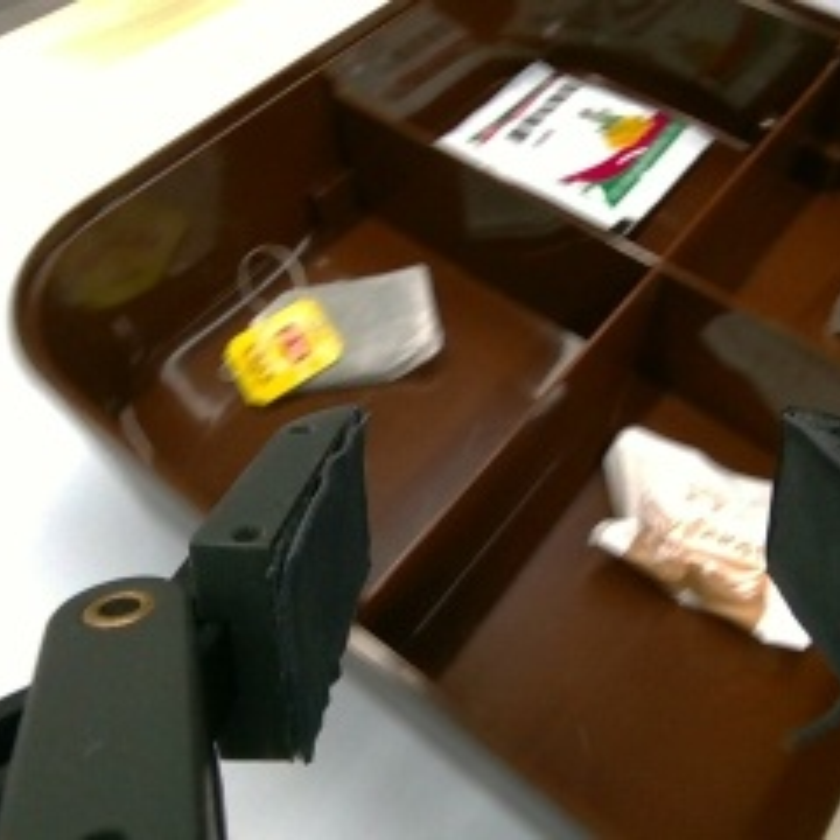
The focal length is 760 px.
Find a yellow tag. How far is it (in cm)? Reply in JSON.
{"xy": [285, 348], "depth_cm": 23.8}
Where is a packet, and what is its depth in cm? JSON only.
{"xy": [687, 526], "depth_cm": 20.7}
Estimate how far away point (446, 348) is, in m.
0.248
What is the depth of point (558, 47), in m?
0.318
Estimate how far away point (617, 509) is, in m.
0.217
